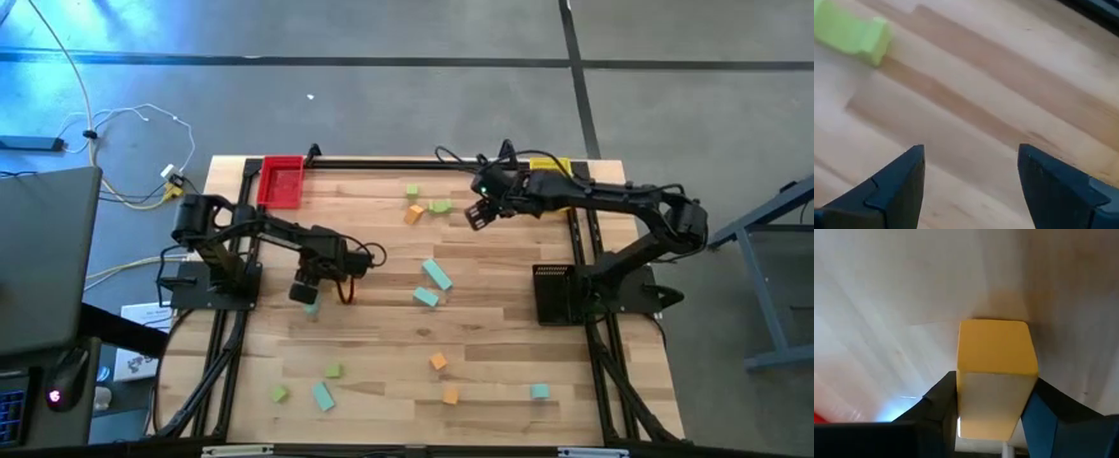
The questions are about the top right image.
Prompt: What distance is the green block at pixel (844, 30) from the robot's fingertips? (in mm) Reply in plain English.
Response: approx 164 millimetres

